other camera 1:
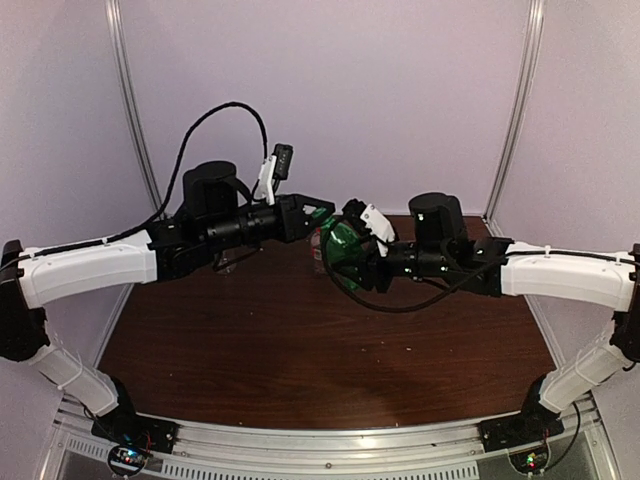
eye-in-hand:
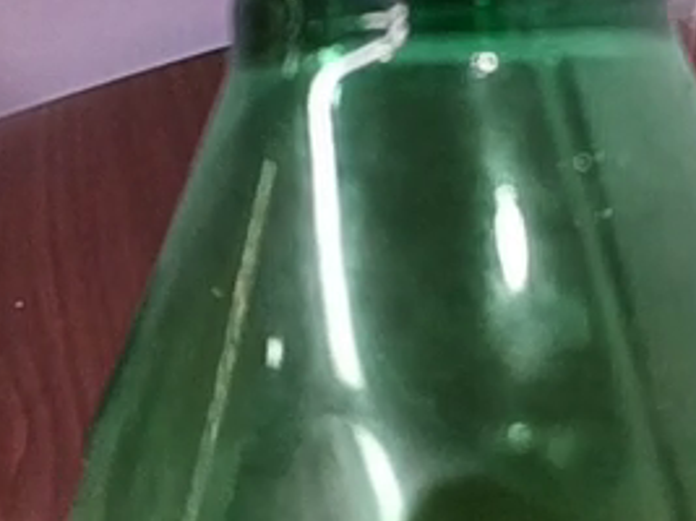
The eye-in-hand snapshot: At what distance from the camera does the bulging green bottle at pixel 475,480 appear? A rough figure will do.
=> 48 millimeters.
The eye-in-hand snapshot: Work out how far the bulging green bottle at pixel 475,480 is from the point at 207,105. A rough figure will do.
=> 579 millimeters.
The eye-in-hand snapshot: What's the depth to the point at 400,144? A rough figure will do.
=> 52 millimeters.
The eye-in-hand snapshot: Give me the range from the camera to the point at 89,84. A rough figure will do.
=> 676 millimeters.
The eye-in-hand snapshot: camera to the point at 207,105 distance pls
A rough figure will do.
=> 604 millimeters.
